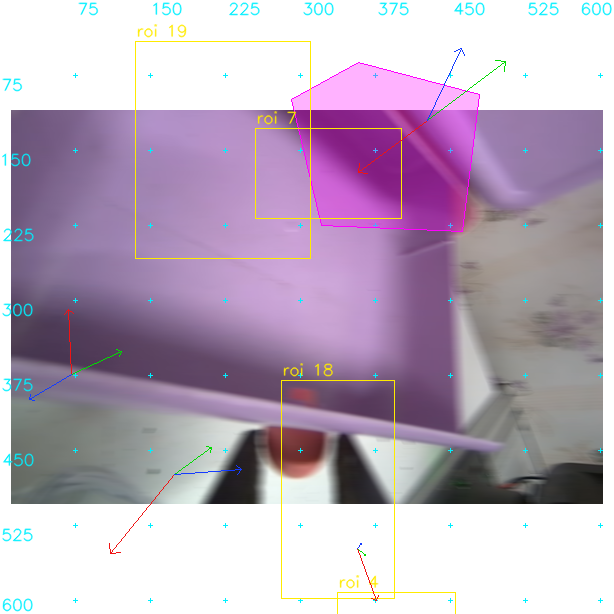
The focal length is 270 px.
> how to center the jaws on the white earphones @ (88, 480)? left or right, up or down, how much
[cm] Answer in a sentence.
Move 10.2 cm left and 4.8 cm down.
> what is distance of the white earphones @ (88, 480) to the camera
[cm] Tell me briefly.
Around 13.0 cm.
